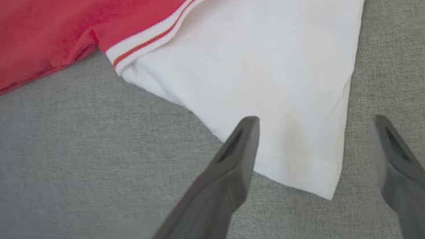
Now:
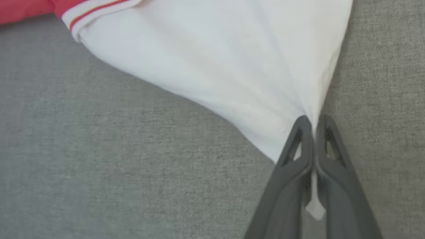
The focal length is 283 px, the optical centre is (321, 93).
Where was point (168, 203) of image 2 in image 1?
[195, 132]
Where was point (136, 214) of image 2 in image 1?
[170, 144]
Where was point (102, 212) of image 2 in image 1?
[142, 145]
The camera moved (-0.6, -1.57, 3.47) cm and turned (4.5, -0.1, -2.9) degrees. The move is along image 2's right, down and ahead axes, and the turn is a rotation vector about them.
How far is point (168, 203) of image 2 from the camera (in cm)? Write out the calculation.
Match in image 1: (195, 132)
Lens distortion: small
With the camera's turn undone = (195, 132) rotated by (-4.5, 0.1, 2.9) degrees = (192, 148)
Shift in y = 148 - 203 = -55 px
Pixels from centre = 148 - 93 = 55 px
Depth = (focal length * move down - pixels from centre * move ahead) / shift = (283 * (-1.57) - 55 * 3.47) / (-55) = (-444.31 - 190.85) / (-55) = -635.16 / (-55) = 11.5 cm
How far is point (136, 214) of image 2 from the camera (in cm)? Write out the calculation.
Match in image 1: (170, 144)
Lens distortion: small
With the camera's turn undone = (170, 144) rotated by (-4.5, 0.1, 2.9) degrees = (165, 159)
Shift in y = 159 - 214 = -55 px
Pixels from centre = 159 - 93 = 66 px
Depth = (focal length * move down - pixels from centre * move ahead) / shift = (283 * (-1.57) - 66 * 3.47) / (-55) = (-444.31 - 229.02) / (-55) = -673.33 / (-55) = 12.2 cm
